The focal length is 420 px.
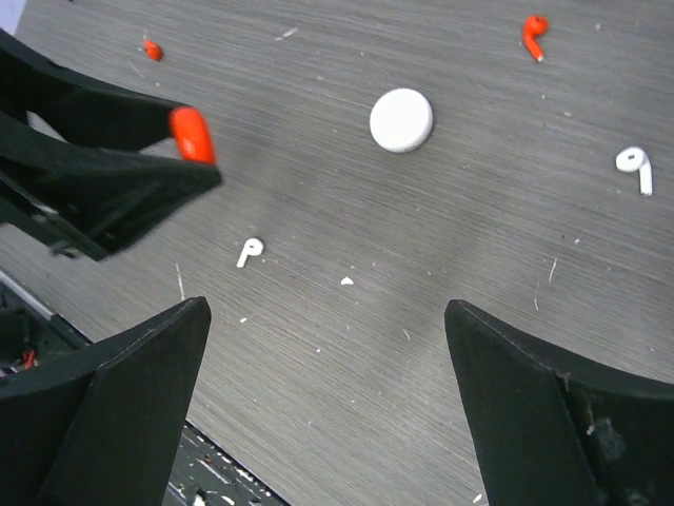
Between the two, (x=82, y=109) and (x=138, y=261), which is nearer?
(x=82, y=109)

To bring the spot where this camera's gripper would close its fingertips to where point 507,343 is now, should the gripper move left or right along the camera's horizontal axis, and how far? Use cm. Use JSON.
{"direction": "right", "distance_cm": 4.4}

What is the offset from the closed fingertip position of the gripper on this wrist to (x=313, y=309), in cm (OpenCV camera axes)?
(-1.3, 2.6, 20.4)

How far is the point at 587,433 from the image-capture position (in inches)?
2.64

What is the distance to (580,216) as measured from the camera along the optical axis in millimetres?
282

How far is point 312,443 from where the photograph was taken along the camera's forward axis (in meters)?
0.343

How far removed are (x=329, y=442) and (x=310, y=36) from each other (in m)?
0.357

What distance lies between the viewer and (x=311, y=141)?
36.8 centimetres

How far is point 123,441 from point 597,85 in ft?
1.122

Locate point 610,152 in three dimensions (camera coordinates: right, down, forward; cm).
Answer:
(19.0, -7.2, 27.9)

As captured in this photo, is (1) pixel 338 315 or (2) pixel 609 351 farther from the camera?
(1) pixel 338 315

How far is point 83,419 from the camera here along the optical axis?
7.7 centimetres

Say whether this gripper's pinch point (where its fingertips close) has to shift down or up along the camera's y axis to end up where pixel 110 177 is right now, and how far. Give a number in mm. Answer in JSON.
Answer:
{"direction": "up", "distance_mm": 58}

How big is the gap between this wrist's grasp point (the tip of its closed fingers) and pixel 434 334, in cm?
18.7

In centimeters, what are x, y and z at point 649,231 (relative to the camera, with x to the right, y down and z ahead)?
(20.7, -1.7, 26.6)

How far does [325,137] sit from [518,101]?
15.5cm

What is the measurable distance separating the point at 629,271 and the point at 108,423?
1.000 feet

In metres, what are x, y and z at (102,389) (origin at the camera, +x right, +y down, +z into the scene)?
(-0.047, 0.027, 0.083)

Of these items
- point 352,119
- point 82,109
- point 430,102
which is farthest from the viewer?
point 352,119

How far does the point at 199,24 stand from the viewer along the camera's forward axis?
43.0cm

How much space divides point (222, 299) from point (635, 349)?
1.065 ft

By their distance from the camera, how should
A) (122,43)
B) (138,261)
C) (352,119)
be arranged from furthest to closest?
(122,43)
(138,261)
(352,119)

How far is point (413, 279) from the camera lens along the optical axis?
32.3cm

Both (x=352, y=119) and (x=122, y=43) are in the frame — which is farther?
(x=122, y=43)

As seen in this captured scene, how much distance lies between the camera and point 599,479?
66 mm

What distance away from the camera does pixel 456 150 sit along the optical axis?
319mm

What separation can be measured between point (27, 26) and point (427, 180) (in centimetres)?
58.3
